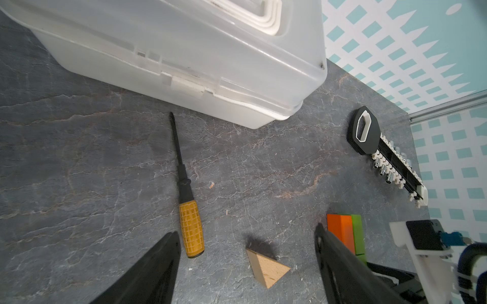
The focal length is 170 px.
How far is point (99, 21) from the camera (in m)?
0.12
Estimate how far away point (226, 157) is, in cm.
24.5
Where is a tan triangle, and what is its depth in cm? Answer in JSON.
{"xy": [265, 268], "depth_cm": 20.7}
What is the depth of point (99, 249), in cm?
16.2
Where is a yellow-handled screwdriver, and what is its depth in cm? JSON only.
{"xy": [191, 228], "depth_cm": 18.4}
